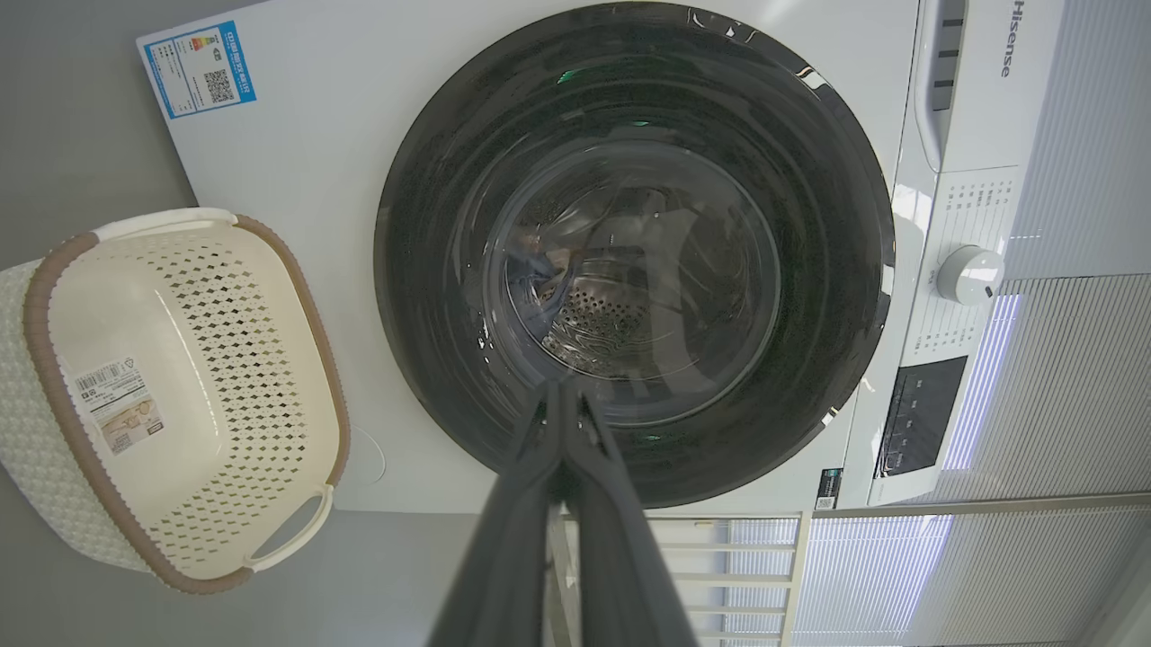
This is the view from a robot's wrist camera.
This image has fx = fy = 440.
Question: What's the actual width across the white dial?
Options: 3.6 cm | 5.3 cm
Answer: 5.3 cm

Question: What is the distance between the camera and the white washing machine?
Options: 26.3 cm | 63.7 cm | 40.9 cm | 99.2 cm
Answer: 40.9 cm

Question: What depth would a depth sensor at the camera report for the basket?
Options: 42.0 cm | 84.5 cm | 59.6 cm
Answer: 42.0 cm

